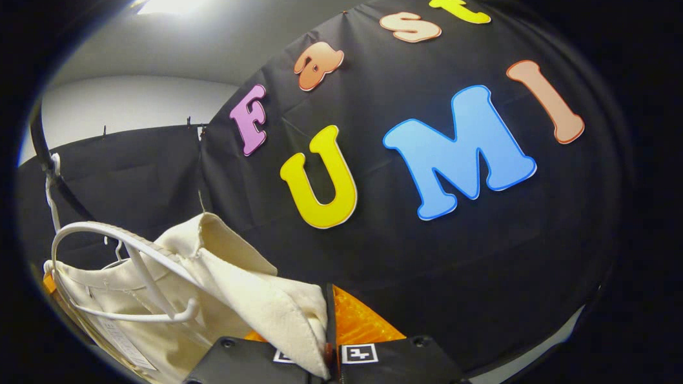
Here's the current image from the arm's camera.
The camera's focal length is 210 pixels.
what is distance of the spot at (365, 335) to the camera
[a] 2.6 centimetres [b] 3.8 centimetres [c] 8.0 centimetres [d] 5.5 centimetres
c
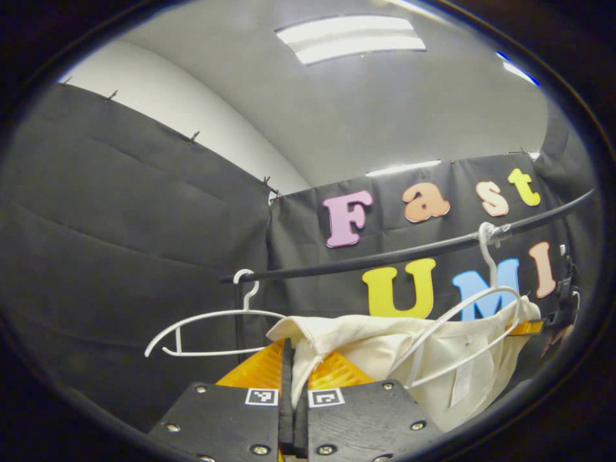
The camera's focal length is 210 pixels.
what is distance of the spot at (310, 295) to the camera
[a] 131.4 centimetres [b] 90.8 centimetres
b
